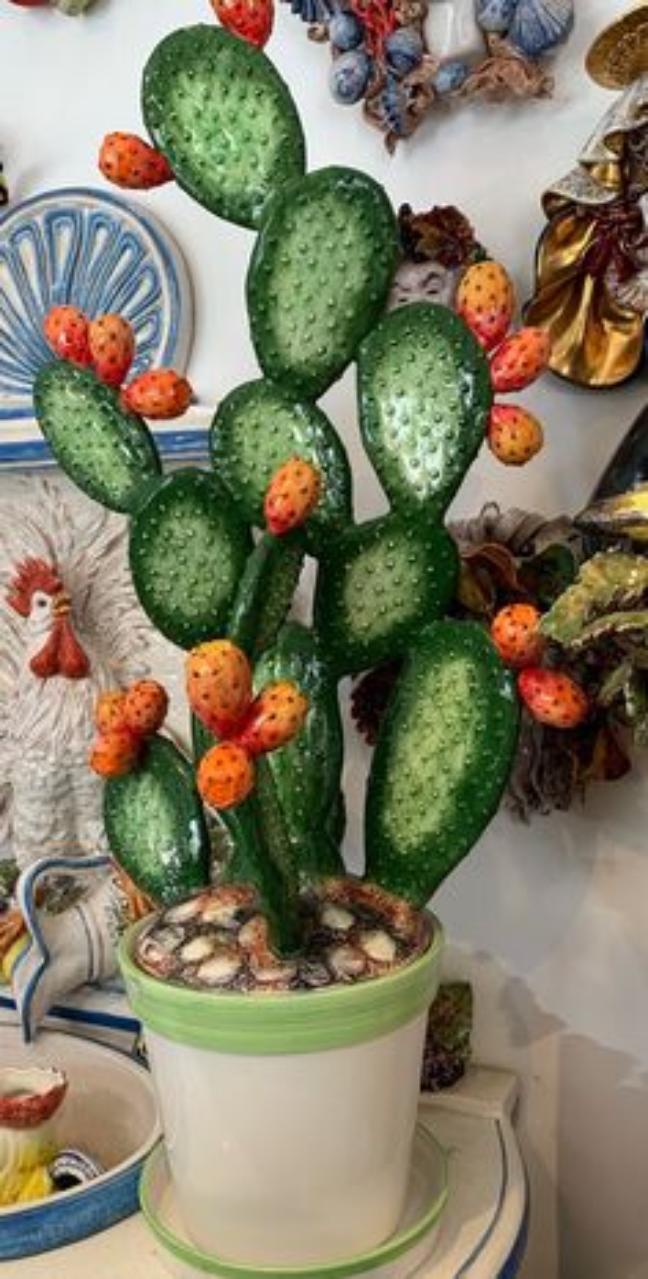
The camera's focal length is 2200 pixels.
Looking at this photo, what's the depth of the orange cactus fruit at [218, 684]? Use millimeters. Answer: About 957 mm.
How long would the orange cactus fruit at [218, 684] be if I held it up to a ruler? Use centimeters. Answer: About 4.2 cm.
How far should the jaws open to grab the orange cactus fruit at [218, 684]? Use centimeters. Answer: About 2.8 cm.
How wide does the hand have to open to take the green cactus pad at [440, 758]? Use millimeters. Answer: About 67 mm.
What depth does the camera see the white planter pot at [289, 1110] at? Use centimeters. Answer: About 105.3 cm.
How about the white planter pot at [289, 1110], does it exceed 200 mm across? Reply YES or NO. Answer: NO.
